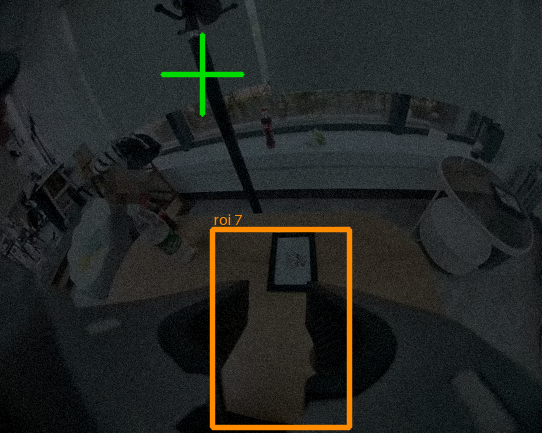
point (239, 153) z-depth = 21.6 in.
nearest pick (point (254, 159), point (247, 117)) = Point (254, 159).
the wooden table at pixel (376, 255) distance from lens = 12.6 in.
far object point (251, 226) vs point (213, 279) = Point (251, 226).
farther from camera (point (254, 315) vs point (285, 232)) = Point (285, 232).
